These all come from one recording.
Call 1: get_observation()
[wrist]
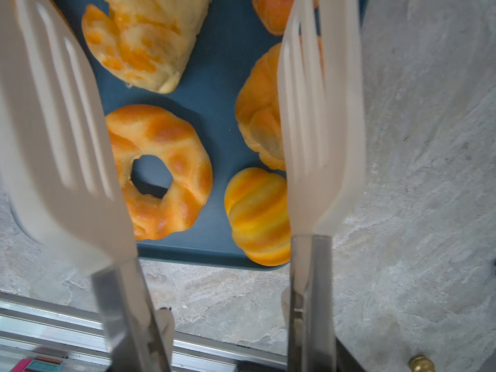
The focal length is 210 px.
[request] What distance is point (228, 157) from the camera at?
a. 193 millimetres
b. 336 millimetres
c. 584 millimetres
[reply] a. 193 millimetres
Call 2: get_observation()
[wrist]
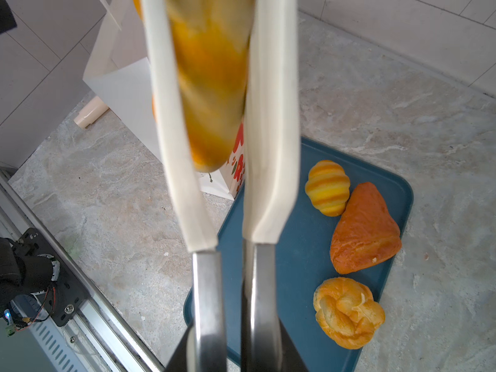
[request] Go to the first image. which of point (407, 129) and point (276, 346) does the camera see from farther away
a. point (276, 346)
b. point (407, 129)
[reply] a. point (276, 346)
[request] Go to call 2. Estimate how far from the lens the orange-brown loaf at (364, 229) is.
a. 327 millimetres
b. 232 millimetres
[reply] a. 327 millimetres
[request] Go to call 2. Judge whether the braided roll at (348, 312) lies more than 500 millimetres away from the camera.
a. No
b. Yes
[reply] a. No
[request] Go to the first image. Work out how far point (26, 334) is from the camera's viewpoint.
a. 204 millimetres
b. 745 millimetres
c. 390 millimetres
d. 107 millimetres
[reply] a. 204 millimetres
